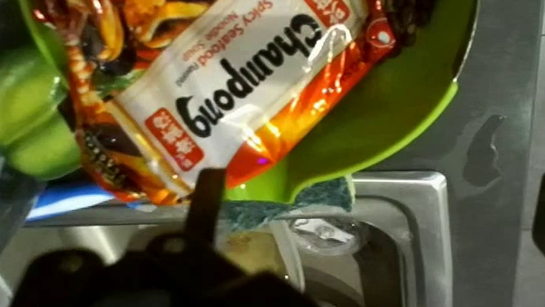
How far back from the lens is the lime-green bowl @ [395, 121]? About 27.1 cm
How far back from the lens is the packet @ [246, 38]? About 24.8 cm
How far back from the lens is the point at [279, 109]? About 25.9 cm
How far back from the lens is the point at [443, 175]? About 38.6 cm
